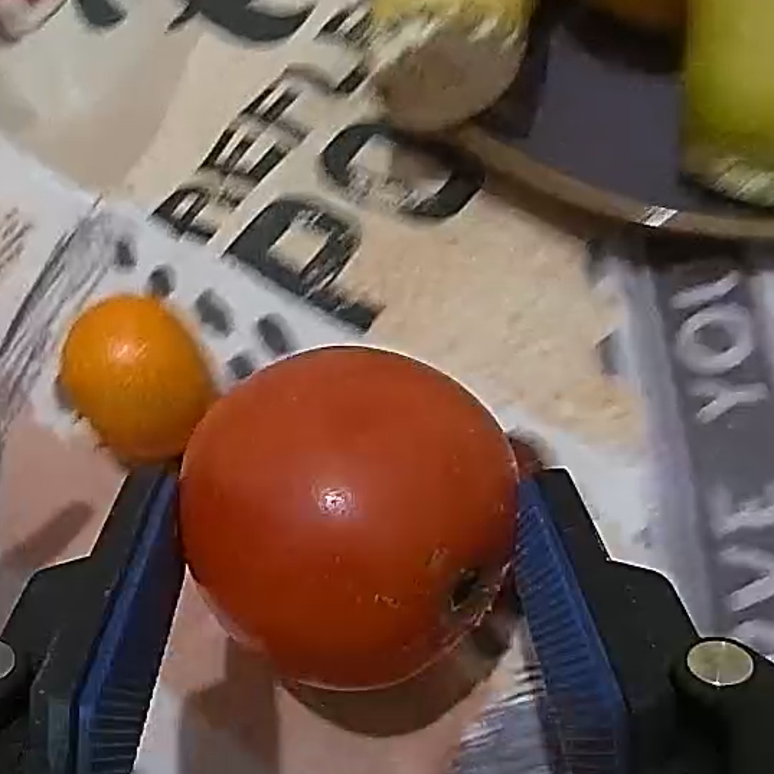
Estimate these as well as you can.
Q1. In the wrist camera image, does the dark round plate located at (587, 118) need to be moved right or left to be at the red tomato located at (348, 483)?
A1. left

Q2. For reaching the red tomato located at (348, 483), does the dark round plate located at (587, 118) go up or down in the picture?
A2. down

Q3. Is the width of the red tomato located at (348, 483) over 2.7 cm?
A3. yep

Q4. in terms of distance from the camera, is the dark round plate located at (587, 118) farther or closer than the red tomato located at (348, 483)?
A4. farther

